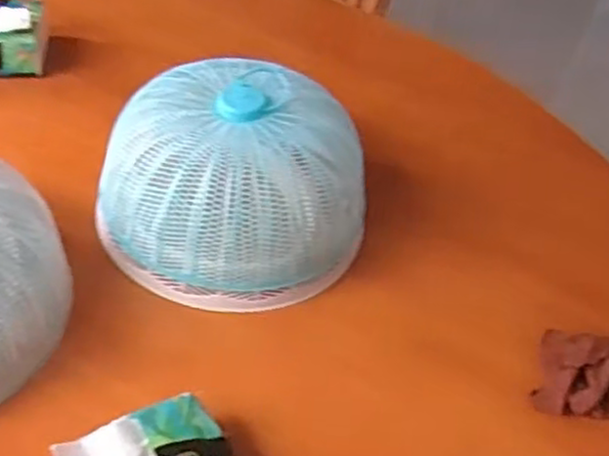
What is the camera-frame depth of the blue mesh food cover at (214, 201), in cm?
67.0
